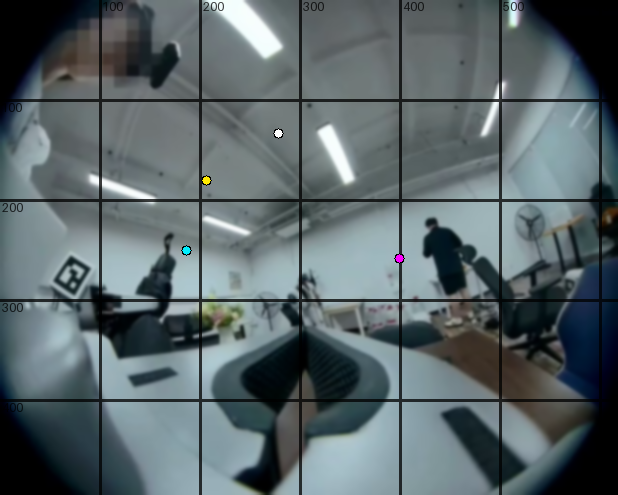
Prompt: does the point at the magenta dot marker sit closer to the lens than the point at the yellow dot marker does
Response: No.

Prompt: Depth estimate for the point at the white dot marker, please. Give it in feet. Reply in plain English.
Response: The camera depth at the point at the white dot marker is 6.6ft.

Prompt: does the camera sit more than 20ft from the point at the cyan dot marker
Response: No.

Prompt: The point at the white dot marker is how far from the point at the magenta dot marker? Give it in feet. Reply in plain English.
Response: In the real scene, the point at the magenta dot marker and the point at the white dot marker are separated by 10.9ft, point to point.

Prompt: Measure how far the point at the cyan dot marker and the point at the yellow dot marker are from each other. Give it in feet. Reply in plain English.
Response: From the point at the cyan dot marker to the point at the yellow dot marker it is 6.2ft.

